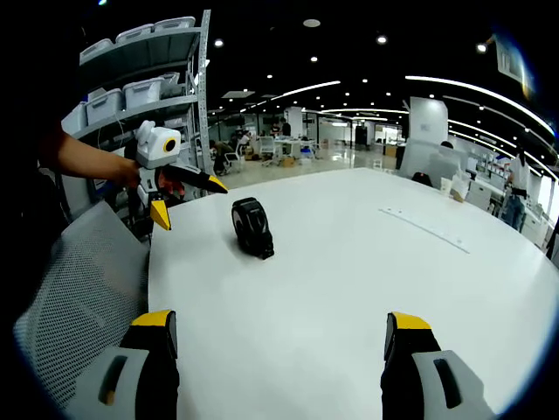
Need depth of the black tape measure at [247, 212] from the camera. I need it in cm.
29.9
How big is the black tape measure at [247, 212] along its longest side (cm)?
10.3
